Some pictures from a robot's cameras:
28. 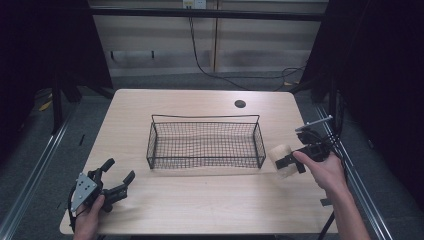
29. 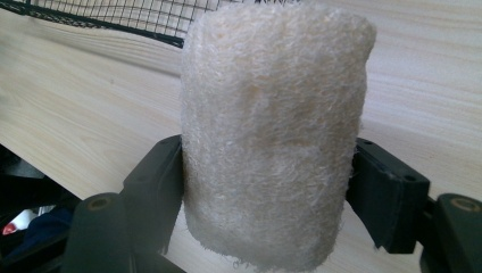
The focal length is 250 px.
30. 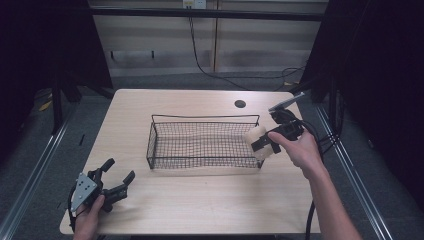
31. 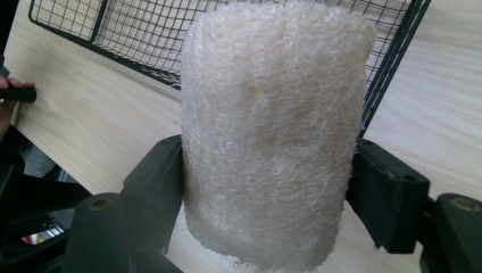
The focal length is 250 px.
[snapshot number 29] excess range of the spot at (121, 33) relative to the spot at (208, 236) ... 19.3 cm.
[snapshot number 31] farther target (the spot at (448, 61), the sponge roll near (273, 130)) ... The spot at (448, 61).
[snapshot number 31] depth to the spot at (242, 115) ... 6.5 cm.
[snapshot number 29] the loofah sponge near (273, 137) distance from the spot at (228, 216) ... 3.0 cm.
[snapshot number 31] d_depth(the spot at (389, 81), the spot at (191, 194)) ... 13.1 cm.
